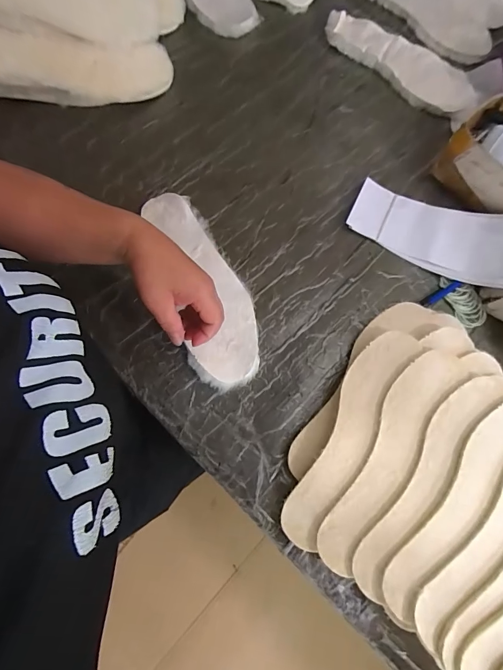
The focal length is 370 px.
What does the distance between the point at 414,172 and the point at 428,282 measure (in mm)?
183

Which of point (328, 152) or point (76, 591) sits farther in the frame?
point (328, 152)

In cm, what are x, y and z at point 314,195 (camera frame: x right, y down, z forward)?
(9.5, -20.8, 55.2)

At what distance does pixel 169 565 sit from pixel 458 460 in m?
0.890

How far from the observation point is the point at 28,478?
0.240 m

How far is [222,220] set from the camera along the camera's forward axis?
528 mm

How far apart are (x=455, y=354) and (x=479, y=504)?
16.8 cm

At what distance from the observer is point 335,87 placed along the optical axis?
1.997 feet

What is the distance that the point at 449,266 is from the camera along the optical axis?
1.702 feet

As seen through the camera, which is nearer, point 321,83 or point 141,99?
point 141,99

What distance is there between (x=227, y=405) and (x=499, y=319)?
15.08 inches

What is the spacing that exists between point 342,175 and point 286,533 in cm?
49.8

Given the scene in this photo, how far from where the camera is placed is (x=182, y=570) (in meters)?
1.018

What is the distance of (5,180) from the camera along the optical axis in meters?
0.354

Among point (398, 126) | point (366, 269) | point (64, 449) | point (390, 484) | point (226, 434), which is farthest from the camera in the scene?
point (398, 126)

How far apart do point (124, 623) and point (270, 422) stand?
1.693ft

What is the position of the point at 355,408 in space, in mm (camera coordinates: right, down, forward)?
(121, 86, 430)

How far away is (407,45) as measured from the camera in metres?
0.623

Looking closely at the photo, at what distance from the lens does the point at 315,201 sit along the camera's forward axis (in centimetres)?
54.9

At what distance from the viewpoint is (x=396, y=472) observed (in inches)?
15.70

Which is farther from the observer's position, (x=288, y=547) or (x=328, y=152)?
(x=328, y=152)

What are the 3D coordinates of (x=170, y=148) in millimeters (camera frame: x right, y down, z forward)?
(-118, -274, 543)

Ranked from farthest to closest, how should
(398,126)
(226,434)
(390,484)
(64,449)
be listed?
(398,126), (226,434), (390,484), (64,449)
